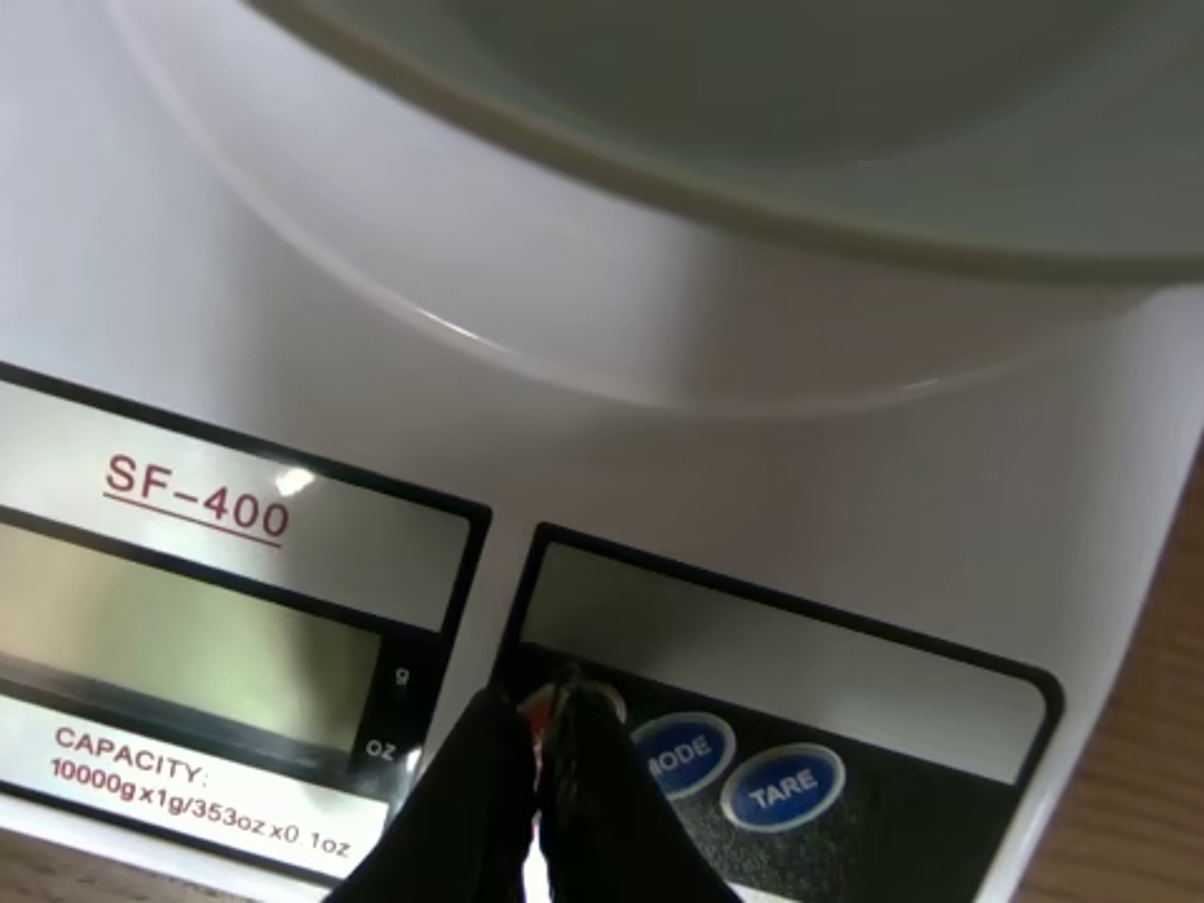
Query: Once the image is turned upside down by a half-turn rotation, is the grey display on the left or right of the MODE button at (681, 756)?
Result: Right
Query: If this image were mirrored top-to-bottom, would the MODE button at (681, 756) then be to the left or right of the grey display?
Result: Right
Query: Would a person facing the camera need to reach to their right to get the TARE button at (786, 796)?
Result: No
